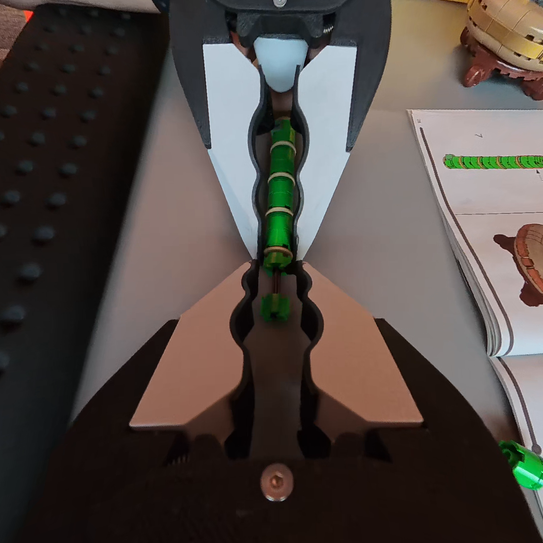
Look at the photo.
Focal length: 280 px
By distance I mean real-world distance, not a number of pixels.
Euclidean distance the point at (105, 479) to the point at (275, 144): 184 mm.
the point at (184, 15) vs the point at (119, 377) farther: The point at (184, 15).
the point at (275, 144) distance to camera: 186 mm.
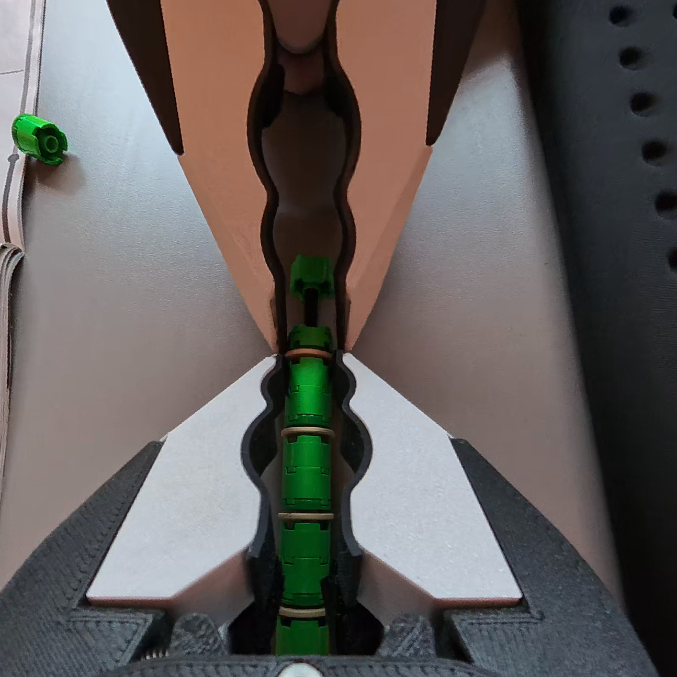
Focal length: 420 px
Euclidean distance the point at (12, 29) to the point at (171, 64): 180 mm.
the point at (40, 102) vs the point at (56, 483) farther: The point at (40, 102).
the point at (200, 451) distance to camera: 88 mm.
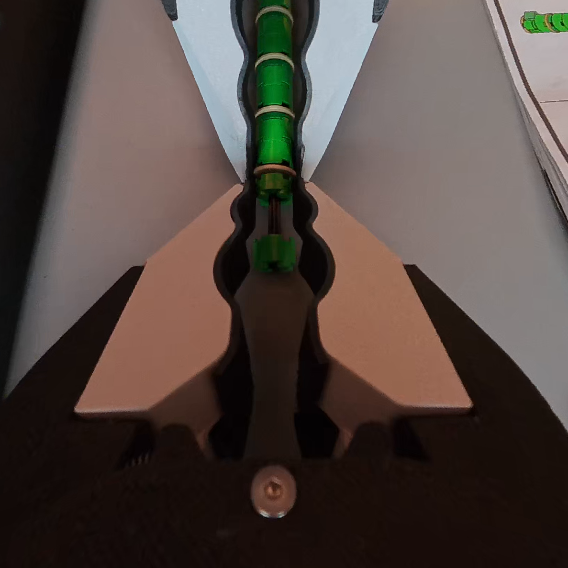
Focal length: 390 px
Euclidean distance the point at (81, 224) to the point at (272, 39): 110 mm.
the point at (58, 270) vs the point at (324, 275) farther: The point at (58, 270).
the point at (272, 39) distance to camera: 149 mm.
